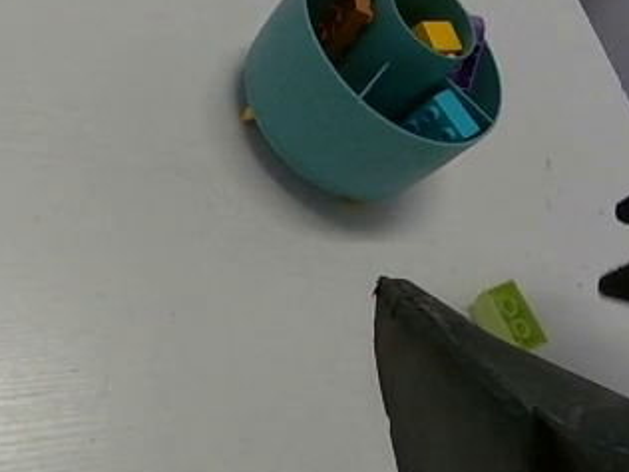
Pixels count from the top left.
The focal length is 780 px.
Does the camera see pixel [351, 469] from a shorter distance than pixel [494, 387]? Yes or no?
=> no
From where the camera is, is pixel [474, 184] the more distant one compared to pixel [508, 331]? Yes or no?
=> yes
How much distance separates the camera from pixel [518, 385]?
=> 9.6 centimeters
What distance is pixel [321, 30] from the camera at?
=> 48.8 centimeters
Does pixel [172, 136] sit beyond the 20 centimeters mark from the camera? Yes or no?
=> yes
